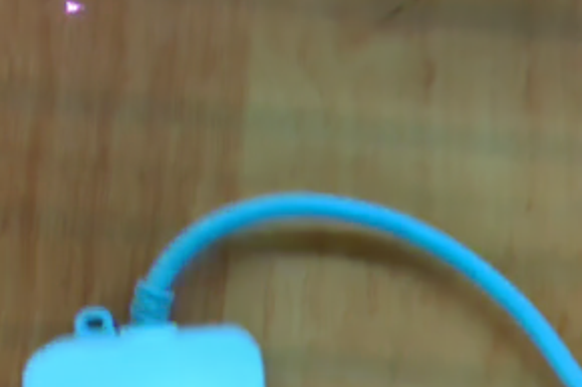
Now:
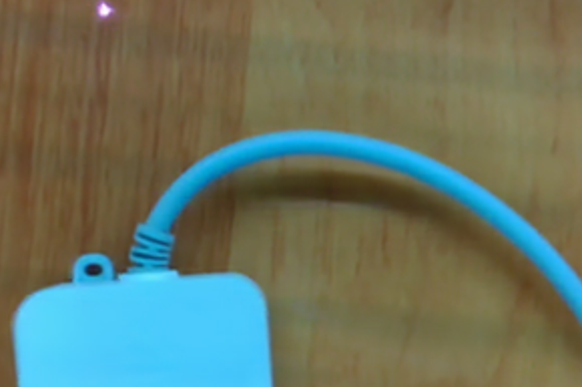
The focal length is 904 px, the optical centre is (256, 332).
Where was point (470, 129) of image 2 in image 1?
[450, 187]
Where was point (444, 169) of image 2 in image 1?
[427, 228]
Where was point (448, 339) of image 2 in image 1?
[430, 383]
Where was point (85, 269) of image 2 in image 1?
[86, 322]
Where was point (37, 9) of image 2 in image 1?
[37, 73]
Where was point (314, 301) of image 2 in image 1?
[305, 349]
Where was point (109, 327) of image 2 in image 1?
[115, 384]
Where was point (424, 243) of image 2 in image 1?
[408, 294]
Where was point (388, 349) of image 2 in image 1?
out of view
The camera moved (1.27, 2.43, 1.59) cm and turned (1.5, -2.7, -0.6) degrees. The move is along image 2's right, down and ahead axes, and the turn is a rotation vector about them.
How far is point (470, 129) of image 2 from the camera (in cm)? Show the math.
Same point in image 1: (450, 187)
Lens distortion: small
Corrected for the turn = (450, 187) rotated by (-1.5, 2.7, 0.6) degrees = (496, 212)
Shift in y = 212 − 129 = 83 px
Pixels from centre = 212 − 332 = -120 px
Depth = (focal length × move down − pixels from centre × move ahead) ÷ shift = (904 × 2.43 − (-120) × 1.59) ÷ 83 = (2196.72 − (-190.8)) ÷ 83 = 2387.52 ÷ 83 = 28.8 cm
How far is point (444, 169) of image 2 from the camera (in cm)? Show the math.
Same point in image 1: (427, 228)
Lens distortion: small
Corrected for the turn = (427, 228) rotated by (-1.5, 2.7, 0.6) degrees = (472, 253)
Shift in y = 253 − 169 = 84 px
Pixels from centre = 253 − 332 = -79 px
Depth = (focal length × move down − pixels from centre × move ahead) ÷ shift = (904 × 2.43 − (-79) × 1.59) ÷ 84 = (2196.72 − (-125.61)) ÷ 84 = 2322.33 ÷ 84 = 27.6 cm
